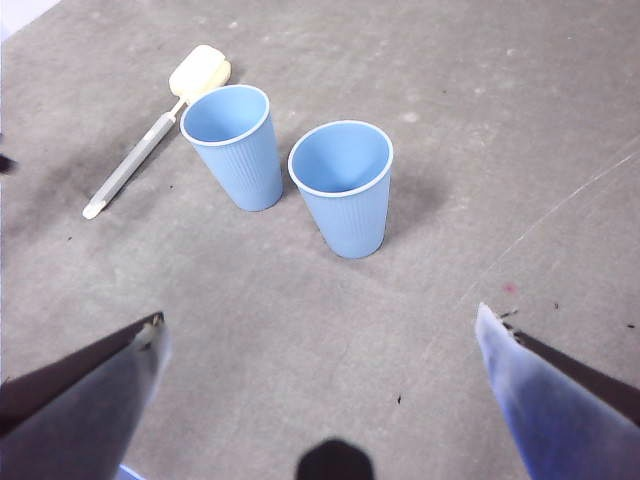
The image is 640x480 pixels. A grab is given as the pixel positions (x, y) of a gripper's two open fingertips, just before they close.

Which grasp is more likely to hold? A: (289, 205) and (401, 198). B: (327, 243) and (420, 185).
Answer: A

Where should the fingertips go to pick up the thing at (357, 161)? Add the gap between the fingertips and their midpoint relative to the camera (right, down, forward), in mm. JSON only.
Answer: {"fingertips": [[291, 190], [399, 168]], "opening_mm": 90, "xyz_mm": [14, -48, 367]}

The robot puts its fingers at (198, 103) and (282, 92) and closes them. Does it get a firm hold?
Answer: No

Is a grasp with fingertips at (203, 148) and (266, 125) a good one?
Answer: No

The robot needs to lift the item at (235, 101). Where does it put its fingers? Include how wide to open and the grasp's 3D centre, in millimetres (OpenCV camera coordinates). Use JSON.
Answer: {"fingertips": [[189, 155], [279, 118]], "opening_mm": 90, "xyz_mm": [-87, -95, 423]}

